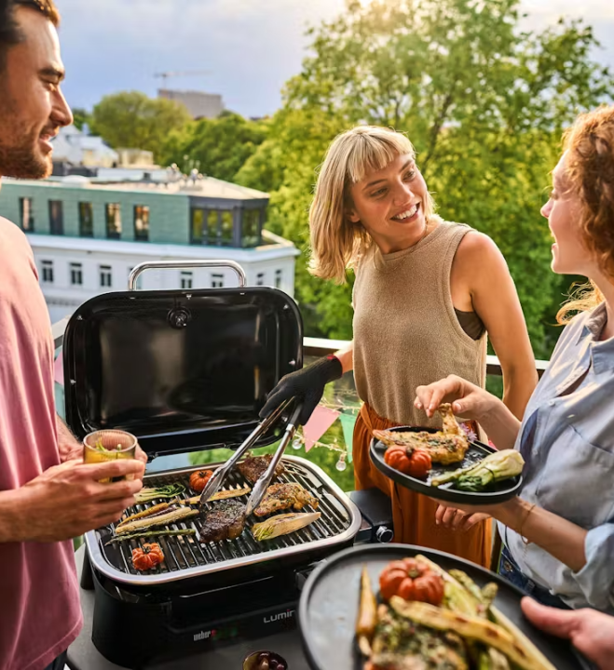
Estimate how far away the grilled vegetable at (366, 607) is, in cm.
95.0
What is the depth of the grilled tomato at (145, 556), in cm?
152.7
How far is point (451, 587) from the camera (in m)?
0.997
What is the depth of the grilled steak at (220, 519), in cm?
165.0
